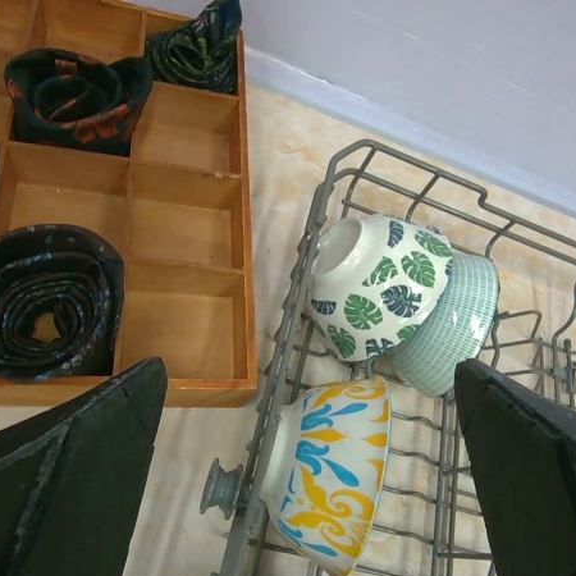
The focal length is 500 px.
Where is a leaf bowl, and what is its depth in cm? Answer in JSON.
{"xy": [384, 282], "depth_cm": 32.0}
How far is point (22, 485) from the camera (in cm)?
8.2
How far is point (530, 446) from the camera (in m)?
0.094
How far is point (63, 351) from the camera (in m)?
0.302
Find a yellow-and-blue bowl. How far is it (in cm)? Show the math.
Pixel: (333, 474)
Endpoints: (305, 554), (348, 381)
Apparent size = √((348 - 305)² + (554 - 381)²) = 178 px
Physical size ≈ 9.4 cm
Distance from the camera = focal length · physical size / apparent size = 500 · 9.4 / 178 = 26.4 cm
